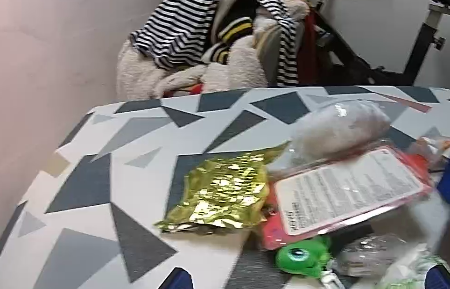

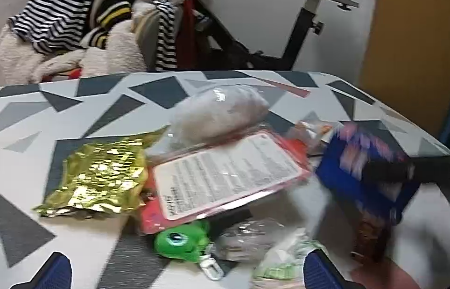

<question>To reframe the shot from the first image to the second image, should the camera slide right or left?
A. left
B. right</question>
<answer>B. right</answer>
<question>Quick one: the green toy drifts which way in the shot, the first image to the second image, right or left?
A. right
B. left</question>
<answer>B. left</answer>
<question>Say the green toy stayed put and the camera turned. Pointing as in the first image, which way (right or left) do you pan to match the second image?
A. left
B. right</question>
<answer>B. right</answer>
